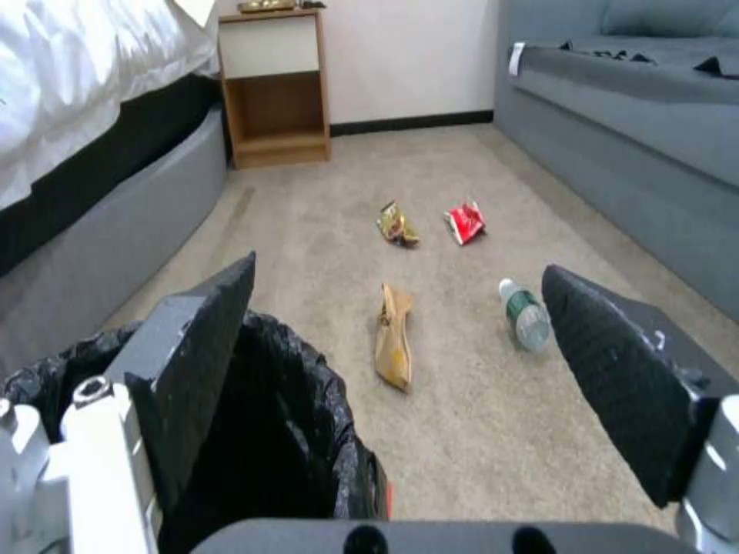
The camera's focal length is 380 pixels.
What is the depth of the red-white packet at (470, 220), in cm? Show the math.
Physical size: about 8.3 cm
Endpoints: (452, 229), (481, 215)
Apparent size = sqrt((481 - 452)^2 + (229 - 215)^2) = 32 px
Distance = focal length * physical size / apparent size = 380 * 8.3 / 32 = 98.6 cm
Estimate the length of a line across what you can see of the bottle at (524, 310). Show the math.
Physical size: about 15.6 cm
Endpoints: (508, 278), (543, 348)
Apparent size = sqrt((543 - 508)^2 + (348 - 278)^2) = 78 px
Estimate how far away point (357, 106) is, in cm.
184.6
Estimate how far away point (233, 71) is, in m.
1.45
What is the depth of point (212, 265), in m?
0.99
